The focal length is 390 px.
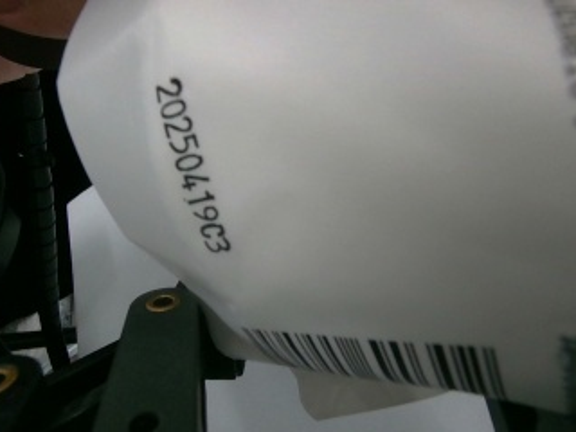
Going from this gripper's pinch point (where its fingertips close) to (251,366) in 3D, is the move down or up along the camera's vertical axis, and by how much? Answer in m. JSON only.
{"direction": "down", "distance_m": 0.063}

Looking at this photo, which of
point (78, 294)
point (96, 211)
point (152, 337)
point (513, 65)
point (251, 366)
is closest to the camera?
point (513, 65)

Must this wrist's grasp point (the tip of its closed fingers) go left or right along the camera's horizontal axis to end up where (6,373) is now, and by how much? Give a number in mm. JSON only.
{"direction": "left", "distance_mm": 59}

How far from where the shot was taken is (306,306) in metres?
0.064

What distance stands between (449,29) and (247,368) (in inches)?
6.65

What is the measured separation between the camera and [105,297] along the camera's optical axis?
0.260 m

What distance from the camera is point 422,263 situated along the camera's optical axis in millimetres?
53

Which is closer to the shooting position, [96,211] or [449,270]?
[449,270]

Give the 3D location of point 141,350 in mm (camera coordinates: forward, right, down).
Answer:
(74, -28, 25)

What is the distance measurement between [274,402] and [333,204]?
0.138 metres

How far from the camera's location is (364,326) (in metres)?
0.061

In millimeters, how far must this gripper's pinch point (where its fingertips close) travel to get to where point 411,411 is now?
79

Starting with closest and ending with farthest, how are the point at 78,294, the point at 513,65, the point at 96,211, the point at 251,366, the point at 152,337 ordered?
the point at 513,65
the point at 152,337
the point at 251,366
the point at 78,294
the point at 96,211

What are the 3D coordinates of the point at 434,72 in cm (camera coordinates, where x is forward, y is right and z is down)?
(4.6, 1.7, -1.7)

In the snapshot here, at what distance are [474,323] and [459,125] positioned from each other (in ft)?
0.090

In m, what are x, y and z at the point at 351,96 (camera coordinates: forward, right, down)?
(0.049, 0.008, -0.015)

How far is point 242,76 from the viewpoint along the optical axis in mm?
52

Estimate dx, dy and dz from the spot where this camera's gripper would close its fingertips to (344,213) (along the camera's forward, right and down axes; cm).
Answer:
(-5.8, -0.3, -0.7)

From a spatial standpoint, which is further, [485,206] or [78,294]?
[78,294]

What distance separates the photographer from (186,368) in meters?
0.070

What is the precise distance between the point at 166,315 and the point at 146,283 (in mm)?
181

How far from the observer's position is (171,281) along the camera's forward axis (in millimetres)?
243

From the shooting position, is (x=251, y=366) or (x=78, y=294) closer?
(x=251, y=366)

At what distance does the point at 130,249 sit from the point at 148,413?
0.243m

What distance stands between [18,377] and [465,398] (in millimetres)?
134

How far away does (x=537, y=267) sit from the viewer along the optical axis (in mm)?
47

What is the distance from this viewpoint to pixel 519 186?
0.045 metres
